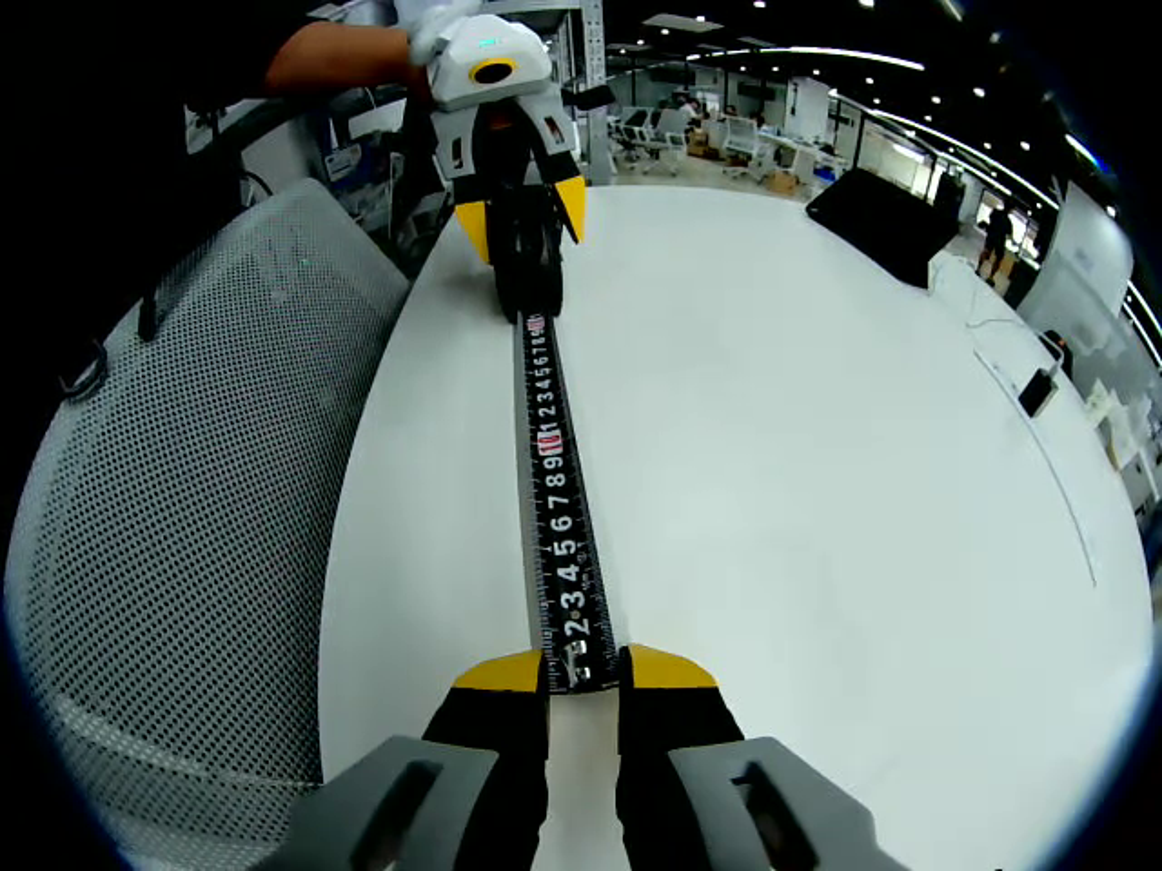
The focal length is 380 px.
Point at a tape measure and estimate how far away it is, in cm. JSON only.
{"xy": [578, 645], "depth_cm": 11.8}
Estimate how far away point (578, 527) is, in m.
0.148
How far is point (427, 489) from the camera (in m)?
0.170
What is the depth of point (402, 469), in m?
0.177
